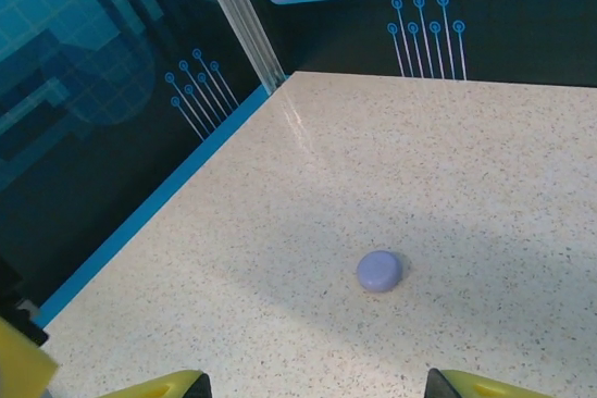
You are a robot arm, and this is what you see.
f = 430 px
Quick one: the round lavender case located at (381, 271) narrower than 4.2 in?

Yes.

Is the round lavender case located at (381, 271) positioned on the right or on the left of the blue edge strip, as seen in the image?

Right.

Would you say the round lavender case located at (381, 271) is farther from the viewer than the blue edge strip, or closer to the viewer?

Closer.

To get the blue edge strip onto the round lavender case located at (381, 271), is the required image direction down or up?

Down.

